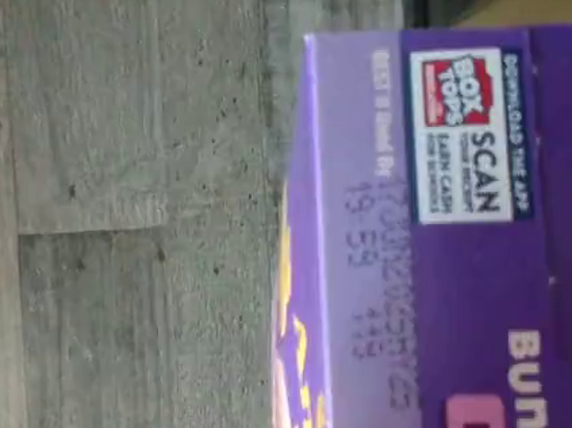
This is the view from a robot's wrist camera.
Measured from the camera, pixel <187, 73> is 47.0 cm away.
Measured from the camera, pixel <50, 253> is 45.6 cm away.
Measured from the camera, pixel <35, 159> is 45.9 cm away.
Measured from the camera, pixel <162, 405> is 45.6 cm away.
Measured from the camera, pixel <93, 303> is 45.6 cm away.
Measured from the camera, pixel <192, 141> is 46.8 cm away.
